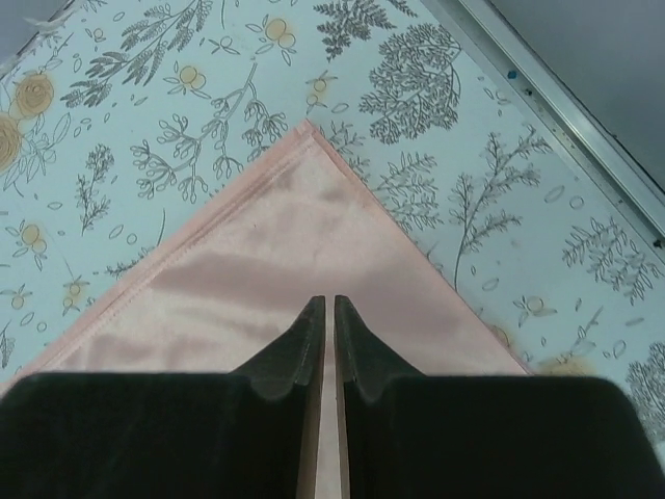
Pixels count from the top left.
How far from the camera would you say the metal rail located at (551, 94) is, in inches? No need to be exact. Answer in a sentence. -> Looking through the camera, the metal rail located at (551, 94) is about 8 in away.
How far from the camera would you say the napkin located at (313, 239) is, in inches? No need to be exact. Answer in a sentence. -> Looking through the camera, the napkin located at (313, 239) is about 9 in away.
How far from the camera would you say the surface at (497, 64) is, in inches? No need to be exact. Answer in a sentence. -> Looking through the camera, the surface at (497, 64) is about 9 in away.
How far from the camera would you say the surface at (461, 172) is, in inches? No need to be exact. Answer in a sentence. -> Looking through the camera, the surface at (461, 172) is about 8 in away.
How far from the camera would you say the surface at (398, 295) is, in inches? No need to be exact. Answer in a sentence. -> Looking through the camera, the surface at (398, 295) is about 8 in away.
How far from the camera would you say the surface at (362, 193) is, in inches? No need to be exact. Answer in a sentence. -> Looking through the camera, the surface at (362, 193) is about 9 in away.
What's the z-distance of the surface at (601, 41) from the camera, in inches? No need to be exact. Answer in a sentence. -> In camera coordinates, the surface at (601, 41) has a depth of 8 in.
